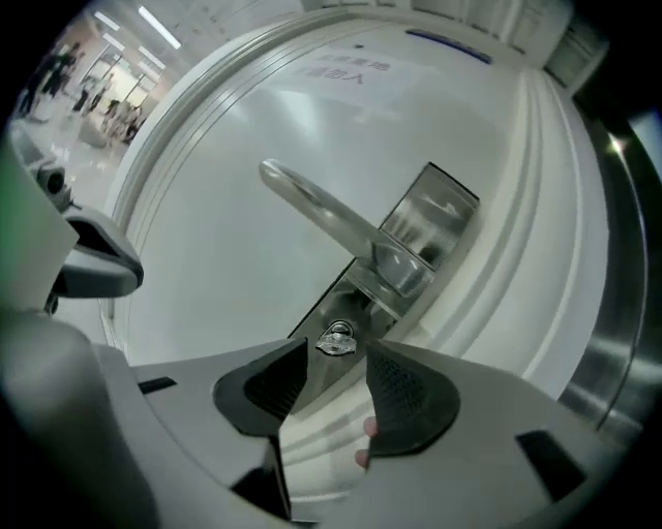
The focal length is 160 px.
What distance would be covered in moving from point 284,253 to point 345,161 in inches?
4.78

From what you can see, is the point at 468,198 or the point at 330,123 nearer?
the point at 468,198

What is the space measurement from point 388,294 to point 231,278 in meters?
0.176

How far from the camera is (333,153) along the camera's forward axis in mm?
159

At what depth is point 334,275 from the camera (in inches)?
5.83

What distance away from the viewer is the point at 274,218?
165 millimetres

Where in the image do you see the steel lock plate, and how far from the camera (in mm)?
(434, 221), 128 mm

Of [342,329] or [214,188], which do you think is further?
[214,188]

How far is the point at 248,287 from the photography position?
164 mm

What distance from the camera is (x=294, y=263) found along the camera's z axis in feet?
0.512

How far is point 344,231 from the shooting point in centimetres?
8.2

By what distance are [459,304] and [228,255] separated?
24.4 centimetres

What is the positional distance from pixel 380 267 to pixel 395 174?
0.123m

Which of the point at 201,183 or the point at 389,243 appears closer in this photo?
the point at 389,243

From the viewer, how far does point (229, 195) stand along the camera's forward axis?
0.598ft

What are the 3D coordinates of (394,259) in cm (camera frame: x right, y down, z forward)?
(3.1, -0.2, 7.6)

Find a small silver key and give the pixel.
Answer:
(335,340)

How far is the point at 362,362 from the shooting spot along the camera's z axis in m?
0.128

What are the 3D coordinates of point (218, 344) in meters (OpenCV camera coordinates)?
(-0.153, 0.108, 0.167)
